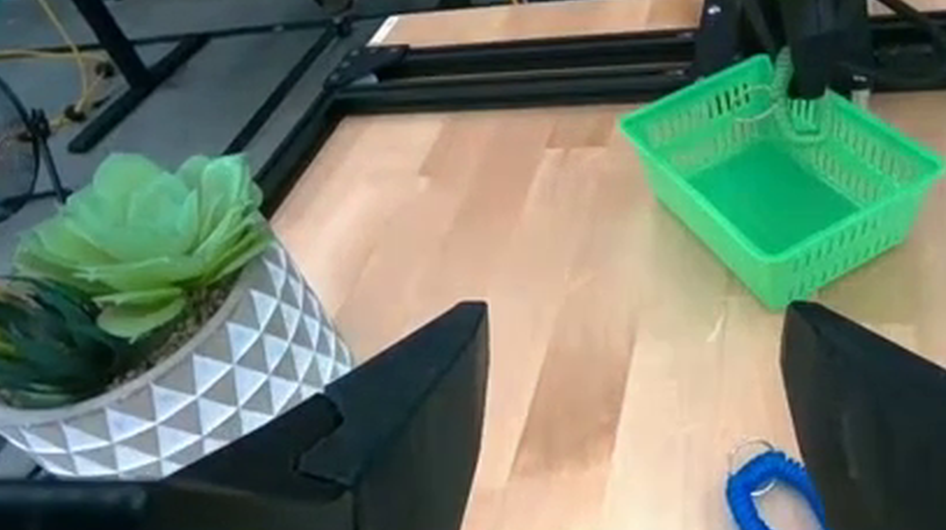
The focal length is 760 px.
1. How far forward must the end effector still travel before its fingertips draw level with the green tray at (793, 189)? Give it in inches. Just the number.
13.6
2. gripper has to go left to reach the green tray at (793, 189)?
No
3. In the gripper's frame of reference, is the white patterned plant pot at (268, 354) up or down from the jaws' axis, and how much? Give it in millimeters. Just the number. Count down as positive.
109
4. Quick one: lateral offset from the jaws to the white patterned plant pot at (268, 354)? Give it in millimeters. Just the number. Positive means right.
-137
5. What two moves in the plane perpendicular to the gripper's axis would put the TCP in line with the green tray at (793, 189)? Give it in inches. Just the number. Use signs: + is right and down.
(5.0, 3.6)
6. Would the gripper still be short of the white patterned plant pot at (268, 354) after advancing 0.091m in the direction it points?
Yes
